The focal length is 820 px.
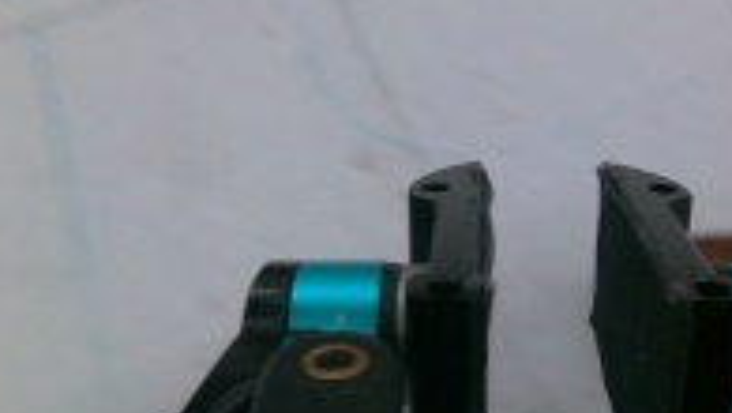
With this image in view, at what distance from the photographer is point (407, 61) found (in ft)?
0.573

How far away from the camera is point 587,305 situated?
13.9cm

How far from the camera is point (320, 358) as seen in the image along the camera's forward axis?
0.239 feet

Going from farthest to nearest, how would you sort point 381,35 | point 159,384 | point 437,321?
point 381,35
point 159,384
point 437,321

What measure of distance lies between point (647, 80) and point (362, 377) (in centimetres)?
11.9

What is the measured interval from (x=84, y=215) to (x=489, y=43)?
0.089 m

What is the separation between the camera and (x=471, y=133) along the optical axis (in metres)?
0.162

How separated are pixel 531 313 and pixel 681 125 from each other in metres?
0.052

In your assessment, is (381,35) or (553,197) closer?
(553,197)

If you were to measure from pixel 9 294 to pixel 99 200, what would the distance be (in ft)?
0.076

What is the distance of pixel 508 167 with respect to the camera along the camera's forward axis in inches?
6.16

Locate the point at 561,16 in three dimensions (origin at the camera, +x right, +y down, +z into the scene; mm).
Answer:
(44, -42, 177)

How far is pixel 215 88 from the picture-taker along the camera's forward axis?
177mm

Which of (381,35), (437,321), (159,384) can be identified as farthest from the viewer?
(381,35)

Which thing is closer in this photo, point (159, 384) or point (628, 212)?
point (628, 212)

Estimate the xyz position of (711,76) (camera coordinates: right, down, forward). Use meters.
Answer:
(0.072, -0.027, 0.163)

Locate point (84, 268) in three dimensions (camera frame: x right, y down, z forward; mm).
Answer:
(-51, 11, 156)

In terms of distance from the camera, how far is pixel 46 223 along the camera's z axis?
0.163 metres

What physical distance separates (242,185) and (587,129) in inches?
2.71

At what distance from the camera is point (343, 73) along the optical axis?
0.175 meters

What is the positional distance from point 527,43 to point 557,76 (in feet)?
0.038

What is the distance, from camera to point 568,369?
0.133 meters
